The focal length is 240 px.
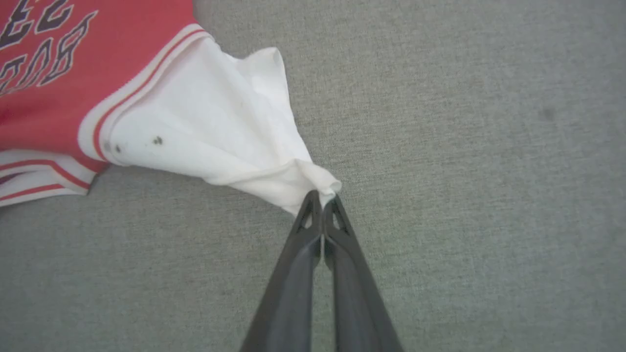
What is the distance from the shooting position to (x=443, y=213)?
120 mm

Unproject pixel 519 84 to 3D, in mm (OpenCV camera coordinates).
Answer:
(112, -50, 127)

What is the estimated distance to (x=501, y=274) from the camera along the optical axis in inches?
4.47

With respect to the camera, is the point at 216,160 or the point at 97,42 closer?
the point at 216,160

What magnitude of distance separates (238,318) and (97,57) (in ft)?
0.564

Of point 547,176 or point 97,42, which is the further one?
point 97,42

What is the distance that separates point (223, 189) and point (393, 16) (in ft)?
0.466

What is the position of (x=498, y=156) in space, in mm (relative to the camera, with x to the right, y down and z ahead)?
(95, -10, 122)

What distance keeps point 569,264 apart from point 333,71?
156 mm

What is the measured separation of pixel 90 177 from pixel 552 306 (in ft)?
0.860

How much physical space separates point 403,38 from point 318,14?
0.054 meters

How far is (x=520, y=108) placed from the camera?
0.125 metres

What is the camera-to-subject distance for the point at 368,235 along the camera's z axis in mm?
122

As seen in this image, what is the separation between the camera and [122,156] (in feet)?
0.390

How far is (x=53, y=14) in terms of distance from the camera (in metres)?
0.156

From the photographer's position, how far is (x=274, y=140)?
0.385ft

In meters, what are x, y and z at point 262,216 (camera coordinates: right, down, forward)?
(-0.026, 0.021, 0.125)

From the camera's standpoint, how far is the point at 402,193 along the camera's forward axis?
0.124 m

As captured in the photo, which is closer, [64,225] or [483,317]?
[483,317]

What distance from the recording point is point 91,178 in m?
0.142
